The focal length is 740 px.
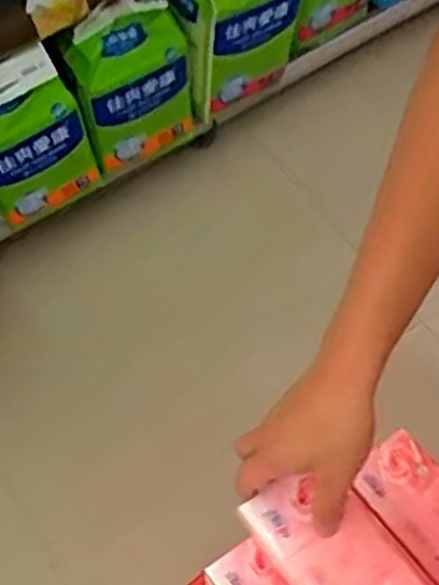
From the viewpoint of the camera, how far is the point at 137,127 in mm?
1326

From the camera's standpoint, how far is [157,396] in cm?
143.7

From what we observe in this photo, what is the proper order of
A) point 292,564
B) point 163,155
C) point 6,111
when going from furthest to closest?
point 163,155 → point 6,111 → point 292,564

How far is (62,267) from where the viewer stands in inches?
54.63

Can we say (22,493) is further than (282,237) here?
No

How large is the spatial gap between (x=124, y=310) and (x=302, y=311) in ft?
1.194

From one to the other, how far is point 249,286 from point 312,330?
0.159 meters

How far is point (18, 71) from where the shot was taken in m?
1.154

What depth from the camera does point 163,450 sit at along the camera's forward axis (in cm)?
141.4

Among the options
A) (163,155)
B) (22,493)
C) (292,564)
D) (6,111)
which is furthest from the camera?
(163,155)

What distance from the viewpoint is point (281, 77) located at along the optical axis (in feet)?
4.971

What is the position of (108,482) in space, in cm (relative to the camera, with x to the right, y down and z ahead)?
(-20.9, 35.7, 135.2)

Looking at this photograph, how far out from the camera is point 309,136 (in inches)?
60.84

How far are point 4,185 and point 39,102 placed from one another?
139 mm

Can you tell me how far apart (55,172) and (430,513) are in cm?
87.0

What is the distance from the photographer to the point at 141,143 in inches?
53.50

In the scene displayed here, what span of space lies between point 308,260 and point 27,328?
1.886 feet

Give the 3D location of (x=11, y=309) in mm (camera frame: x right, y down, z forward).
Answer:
(-376, 32, 1330)

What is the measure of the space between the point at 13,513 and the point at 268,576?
0.788 m

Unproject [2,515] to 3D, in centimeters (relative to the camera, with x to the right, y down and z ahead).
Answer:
(-38.2, 39.3, 125.2)

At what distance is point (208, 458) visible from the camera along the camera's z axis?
4.713 ft

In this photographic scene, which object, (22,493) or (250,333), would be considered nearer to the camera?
(22,493)
